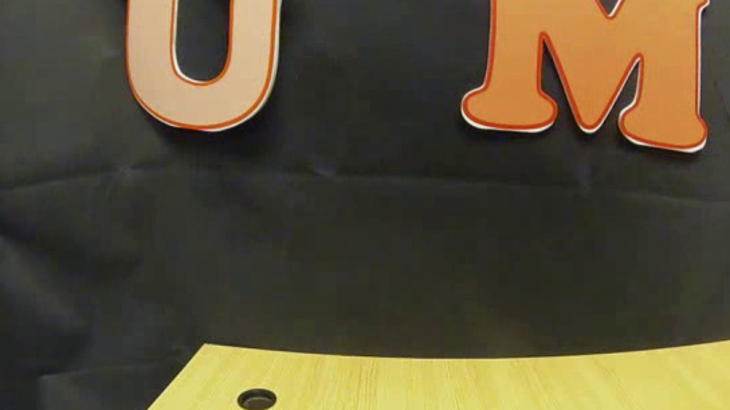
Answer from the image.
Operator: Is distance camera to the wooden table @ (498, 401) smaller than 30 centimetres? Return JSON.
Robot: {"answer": false}
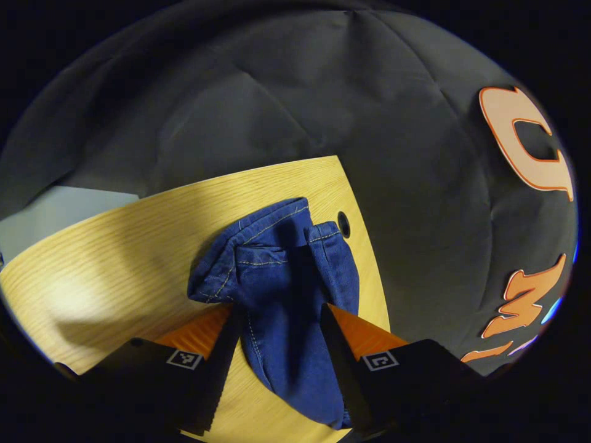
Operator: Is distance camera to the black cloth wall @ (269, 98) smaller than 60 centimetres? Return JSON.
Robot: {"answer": true}
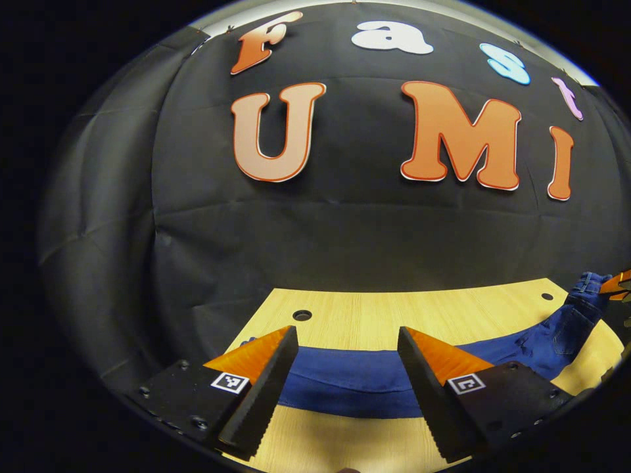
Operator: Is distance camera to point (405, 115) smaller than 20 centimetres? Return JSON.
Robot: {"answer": false}
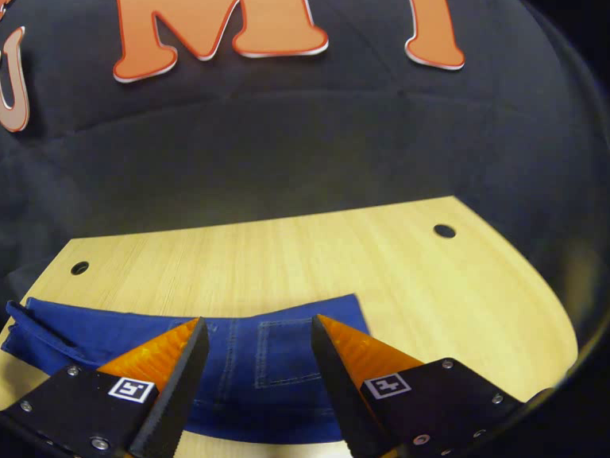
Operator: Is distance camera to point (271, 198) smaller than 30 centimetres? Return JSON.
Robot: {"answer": false}
